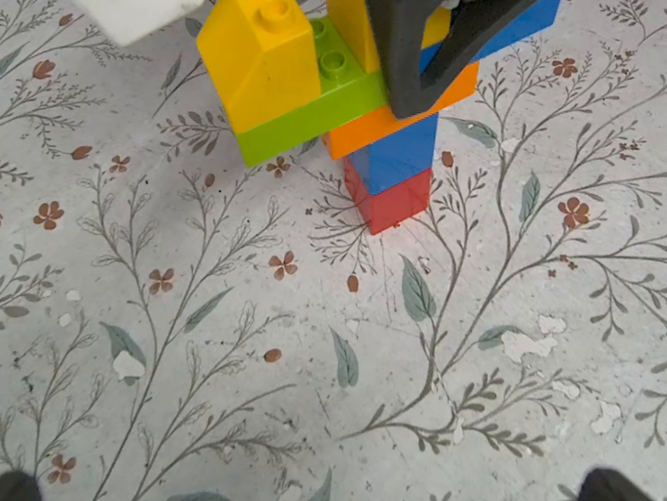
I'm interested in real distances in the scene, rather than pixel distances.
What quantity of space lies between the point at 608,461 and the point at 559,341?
1.80 inches

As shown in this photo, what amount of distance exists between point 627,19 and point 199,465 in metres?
0.315

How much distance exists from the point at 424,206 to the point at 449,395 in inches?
3.29

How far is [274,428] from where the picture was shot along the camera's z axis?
25.5 cm

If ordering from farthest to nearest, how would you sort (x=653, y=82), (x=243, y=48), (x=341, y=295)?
(x=653, y=82) > (x=341, y=295) > (x=243, y=48)

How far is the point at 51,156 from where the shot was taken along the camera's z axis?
0.322m

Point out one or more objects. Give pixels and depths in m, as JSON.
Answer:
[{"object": "green block", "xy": [341, 115], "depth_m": 0.176}]

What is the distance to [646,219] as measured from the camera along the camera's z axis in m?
0.274

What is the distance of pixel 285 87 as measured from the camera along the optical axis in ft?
0.513

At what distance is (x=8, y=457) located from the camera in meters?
0.262

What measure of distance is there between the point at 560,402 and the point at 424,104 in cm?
14.1

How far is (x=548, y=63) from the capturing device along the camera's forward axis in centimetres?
31.3

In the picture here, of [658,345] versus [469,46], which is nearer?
[469,46]

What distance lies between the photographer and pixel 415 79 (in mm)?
162

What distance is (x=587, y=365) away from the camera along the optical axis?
0.252 m

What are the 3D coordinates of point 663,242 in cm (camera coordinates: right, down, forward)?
(15.3, -0.5, 26.9)

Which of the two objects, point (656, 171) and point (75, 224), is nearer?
point (656, 171)

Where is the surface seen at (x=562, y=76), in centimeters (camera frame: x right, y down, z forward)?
(12.6, -9.2, 30.9)
